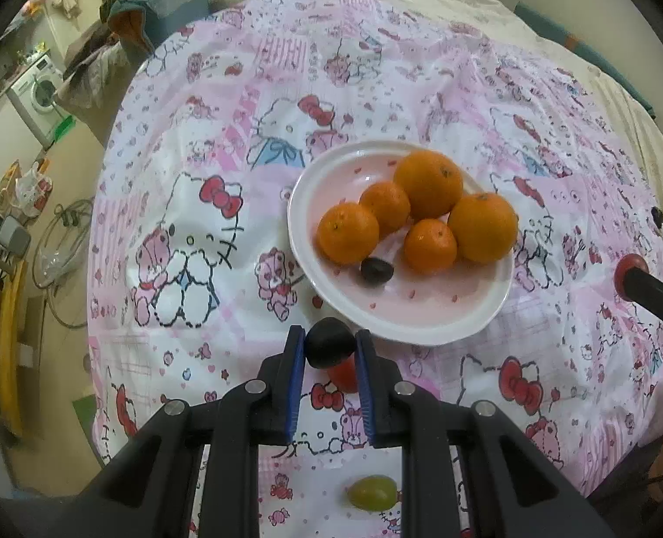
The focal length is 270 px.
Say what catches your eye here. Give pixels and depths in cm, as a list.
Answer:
- red cherry tomato (344, 373): 16.0 cm
- dark grape (329, 347): 11.2 cm
- Hello Kitty tablecloth (187, 233): 19.3 cm
- plate (441, 325): 17.8 cm
- green grape (372, 493): 12.4 cm

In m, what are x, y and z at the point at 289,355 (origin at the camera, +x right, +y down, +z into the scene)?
(-0.016, 0.032, 0.096)

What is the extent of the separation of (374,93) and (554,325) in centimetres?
32.5

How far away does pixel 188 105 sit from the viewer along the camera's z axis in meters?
0.254

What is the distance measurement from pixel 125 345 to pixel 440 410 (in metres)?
0.228

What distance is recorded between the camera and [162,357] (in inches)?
6.19

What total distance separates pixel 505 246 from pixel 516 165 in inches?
6.26

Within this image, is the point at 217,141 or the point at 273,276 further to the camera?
the point at 217,141

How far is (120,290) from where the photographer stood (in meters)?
0.195

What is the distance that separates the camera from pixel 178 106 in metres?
0.254

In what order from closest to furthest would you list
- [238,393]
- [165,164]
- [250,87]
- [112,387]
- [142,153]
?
1. [238,393]
2. [112,387]
3. [165,164]
4. [142,153]
5. [250,87]

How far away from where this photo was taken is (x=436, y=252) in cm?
18.8

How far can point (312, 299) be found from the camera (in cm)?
19.2

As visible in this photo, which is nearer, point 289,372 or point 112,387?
point 289,372

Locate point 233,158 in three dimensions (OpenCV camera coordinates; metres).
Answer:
(-0.094, -0.107, 0.231)

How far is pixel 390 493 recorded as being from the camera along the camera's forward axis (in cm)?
12.4

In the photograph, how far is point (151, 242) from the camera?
0.189 meters

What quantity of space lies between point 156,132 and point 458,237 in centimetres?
35.4
